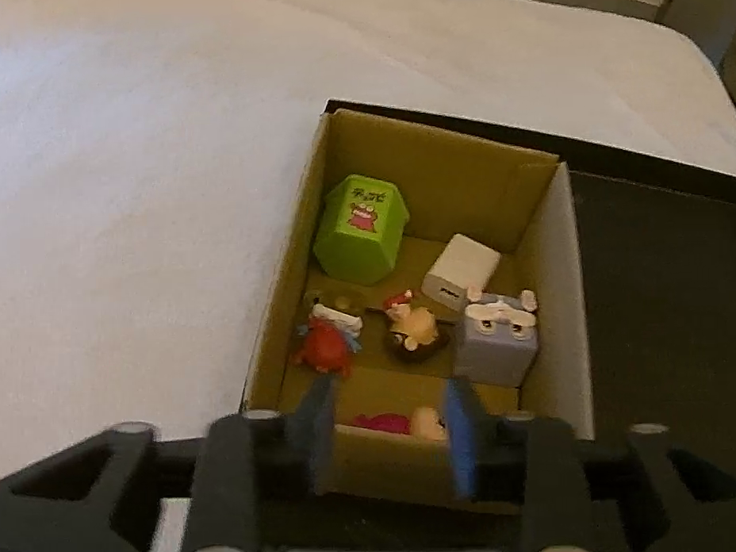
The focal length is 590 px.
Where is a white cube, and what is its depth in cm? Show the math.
Pixel: (461, 270)
Edge pixels: (435, 260), (485, 288)
Apparent size = √((485 - 435)² + (288 - 260)²) = 57 px
Actual size ≈ 3.6 cm
Distance = focal length · actual size / apparent size = 590 · 3.6 / 57 = 37.3 cm
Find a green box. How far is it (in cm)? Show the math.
Pixel: (360, 228)
Edge pixels: (346, 281), (374, 178)
Apparent size = √((374 - 346)² + (281 - 178)²) = 107 px
Actual size ≈ 6.6 cm
Distance = focal length · actual size / apparent size = 590 · 6.6 / 107 = 36.4 cm
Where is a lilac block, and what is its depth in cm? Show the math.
Pixel: (496, 341)
Edge pixels: (493, 384), (503, 295)
Apparent size = √((503 - 493)² + (384 - 295)²) = 90 px
Actual size ≈ 5.2 cm
Distance = focal length · actual size / apparent size = 590 · 5.2 / 90 = 34.1 cm
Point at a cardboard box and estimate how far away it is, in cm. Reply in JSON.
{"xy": [561, 274], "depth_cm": 31.5}
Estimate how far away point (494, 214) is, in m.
0.38
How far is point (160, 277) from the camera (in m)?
0.37
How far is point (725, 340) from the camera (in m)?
0.40
